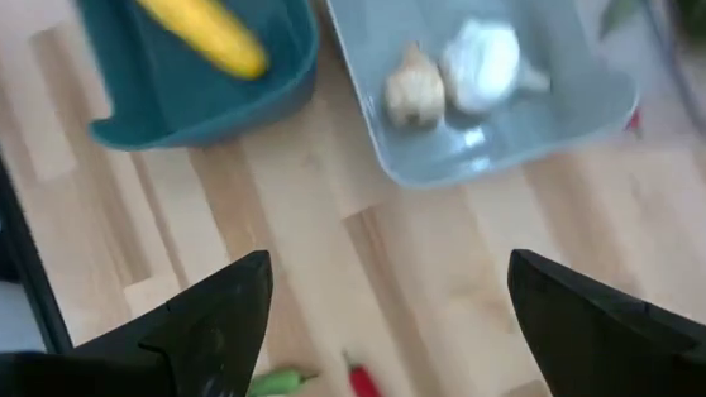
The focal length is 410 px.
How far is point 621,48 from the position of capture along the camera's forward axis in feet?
0.923

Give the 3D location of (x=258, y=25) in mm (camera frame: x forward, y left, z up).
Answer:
(303, 70, 127)

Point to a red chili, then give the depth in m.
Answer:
(367, 388), 0.285 m

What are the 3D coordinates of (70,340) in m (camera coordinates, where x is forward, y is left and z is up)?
(0.314, 0.218, -0.110)

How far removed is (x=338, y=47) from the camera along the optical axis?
0.983ft

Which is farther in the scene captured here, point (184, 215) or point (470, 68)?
point (184, 215)

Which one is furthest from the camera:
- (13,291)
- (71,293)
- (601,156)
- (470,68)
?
(13,291)

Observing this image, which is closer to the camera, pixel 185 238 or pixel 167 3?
pixel 167 3

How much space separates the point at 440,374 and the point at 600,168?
0.181 meters

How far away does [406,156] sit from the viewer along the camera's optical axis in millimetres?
290

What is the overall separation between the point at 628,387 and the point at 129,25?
13.98 inches

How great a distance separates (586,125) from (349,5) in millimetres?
179

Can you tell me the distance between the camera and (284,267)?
0.986 ft

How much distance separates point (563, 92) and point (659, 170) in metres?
0.085

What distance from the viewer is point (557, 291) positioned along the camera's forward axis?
0.276ft

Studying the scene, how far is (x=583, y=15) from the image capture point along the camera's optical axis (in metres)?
0.285

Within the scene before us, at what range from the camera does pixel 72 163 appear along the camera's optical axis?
1.038ft

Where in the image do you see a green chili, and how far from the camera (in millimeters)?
(275, 383), 287 millimeters

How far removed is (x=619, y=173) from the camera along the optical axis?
280 mm
